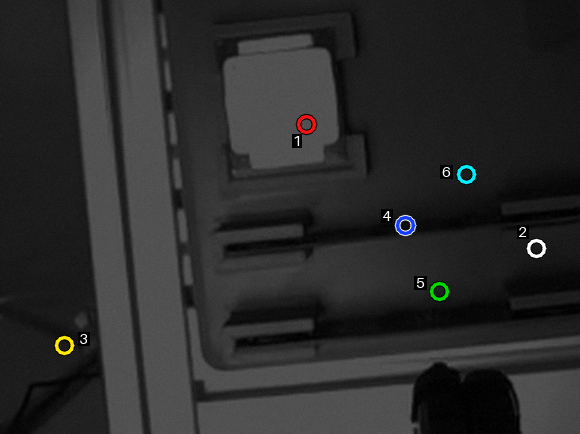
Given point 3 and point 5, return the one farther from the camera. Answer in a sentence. Point 3, it's more distant.
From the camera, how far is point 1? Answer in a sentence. It's 0.336 m away.
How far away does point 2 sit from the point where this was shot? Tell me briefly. Looks like 0.341 m.
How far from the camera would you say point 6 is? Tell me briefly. 0.343 m.
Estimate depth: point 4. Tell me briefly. Approximately 0.347 m.
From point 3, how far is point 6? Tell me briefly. Around 1.047 m.
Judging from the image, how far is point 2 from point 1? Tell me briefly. Straight line: 0.102 m.
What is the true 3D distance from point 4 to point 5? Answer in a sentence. I'd say 0.029 m.
